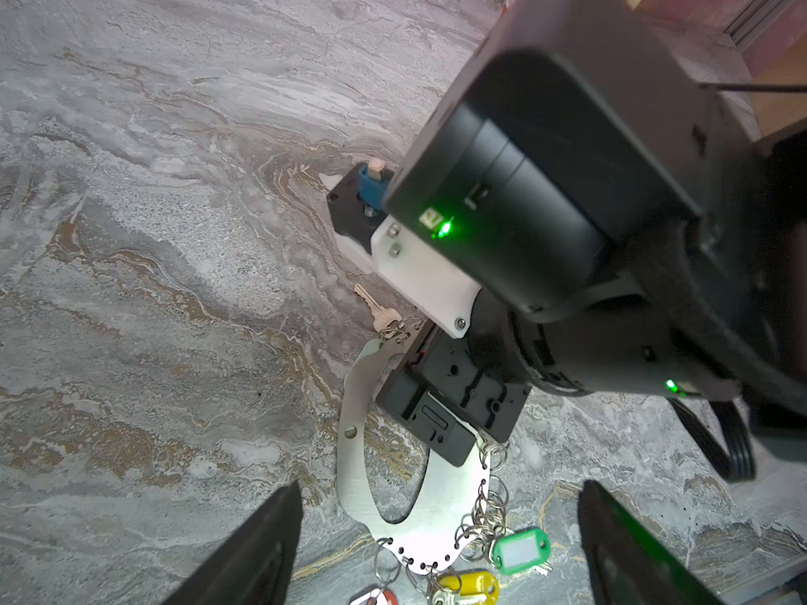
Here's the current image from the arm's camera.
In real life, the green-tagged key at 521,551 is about 4.9cm long.
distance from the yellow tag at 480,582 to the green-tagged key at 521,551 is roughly 3.8cm
